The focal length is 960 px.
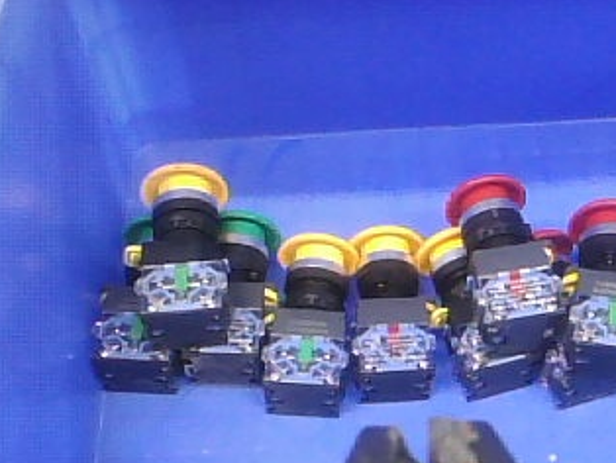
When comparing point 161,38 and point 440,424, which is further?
point 161,38

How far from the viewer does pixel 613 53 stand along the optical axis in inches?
19.41

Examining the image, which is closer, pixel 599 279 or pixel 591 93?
pixel 599 279

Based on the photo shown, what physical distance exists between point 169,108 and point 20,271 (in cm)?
18.5

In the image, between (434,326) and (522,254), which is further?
(434,326)

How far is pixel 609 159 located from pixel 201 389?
24.8 centimetres

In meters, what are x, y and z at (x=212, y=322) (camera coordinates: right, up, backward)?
(-0.039, -0.038, -0.407)

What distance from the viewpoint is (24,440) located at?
34.7 cm

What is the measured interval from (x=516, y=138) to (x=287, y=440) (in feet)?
0.709

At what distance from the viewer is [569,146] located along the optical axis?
1.701 ft

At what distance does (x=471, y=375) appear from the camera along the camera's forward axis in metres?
0.412

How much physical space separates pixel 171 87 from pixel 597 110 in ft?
0.755

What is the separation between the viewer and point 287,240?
491mm

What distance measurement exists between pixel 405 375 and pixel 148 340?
0.111 metres

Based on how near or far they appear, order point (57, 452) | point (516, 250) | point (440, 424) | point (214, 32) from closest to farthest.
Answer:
1. point (440, 424)
2. point (57, 452)
3. point (516, 250)
4. point (214, 32)

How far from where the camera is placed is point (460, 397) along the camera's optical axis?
426 mm

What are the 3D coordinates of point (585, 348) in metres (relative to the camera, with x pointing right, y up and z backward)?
(0.112, -0.047, -0.379)

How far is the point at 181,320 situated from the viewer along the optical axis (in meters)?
0.404

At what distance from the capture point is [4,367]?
0.335m

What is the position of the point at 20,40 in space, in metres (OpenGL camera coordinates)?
(-0.107, 0.071, -0.382)

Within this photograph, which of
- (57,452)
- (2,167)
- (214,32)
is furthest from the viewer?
(214,32)

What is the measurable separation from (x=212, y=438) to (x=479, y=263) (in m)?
0.139

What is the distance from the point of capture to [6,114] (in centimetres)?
36.0
